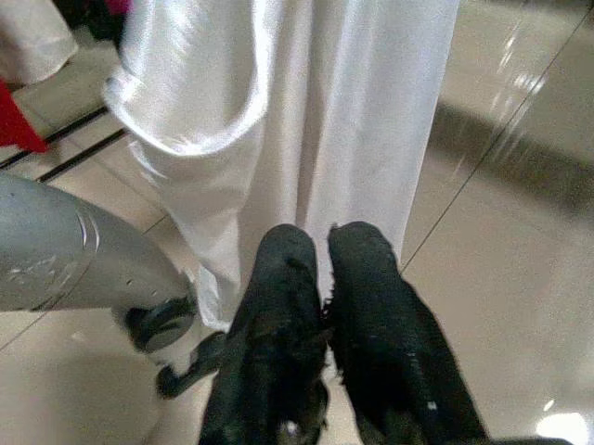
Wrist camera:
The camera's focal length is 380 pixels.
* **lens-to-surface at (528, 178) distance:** 101.3 cm
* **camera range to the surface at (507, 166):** 104.0 cm
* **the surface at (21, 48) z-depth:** 91.0 cm
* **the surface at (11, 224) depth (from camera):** 24.9 cm
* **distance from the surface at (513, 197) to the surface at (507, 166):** 11.1 cm
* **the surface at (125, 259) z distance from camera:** 34.9 cm
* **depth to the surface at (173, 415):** 71.0 cm
